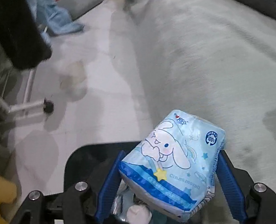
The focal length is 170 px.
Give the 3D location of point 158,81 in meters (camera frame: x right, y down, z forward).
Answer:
(0.043, -0.066, 0.379)

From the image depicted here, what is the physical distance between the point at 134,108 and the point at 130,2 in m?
0.52

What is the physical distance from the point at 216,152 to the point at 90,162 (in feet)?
0.82

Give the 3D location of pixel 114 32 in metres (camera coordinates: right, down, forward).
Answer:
(-0.147, -0.440, 0.901)

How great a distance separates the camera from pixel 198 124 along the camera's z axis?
4.70 inches

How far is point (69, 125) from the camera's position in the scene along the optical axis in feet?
2.06

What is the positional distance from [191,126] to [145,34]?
431mm

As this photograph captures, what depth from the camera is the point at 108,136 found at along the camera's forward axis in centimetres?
60.9

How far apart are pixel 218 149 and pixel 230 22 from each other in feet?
0.78

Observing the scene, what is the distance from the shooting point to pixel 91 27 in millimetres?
934

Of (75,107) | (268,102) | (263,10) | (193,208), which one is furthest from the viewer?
(75,107)

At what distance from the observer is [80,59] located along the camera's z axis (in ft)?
2.61

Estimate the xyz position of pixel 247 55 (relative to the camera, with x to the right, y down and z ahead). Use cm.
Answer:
(14.9, -8.1, 19.7)

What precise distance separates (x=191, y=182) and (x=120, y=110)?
1.902 feet

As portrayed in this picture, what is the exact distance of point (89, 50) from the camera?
2.716 ft

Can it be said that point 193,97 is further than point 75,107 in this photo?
No

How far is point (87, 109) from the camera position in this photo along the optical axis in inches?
26.14

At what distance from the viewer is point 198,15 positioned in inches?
10.15

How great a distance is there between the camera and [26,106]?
1.949 ft

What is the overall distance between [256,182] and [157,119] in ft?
1.00

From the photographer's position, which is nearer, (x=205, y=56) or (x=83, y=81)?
(x=205, y=56)

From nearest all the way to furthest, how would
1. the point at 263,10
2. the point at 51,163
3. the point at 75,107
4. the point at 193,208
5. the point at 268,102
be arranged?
the point at 193,208
the point at 268,102
the point at 263,10
the point at 51,163
the point at 75,107

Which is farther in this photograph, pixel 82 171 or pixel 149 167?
pixel 82 171
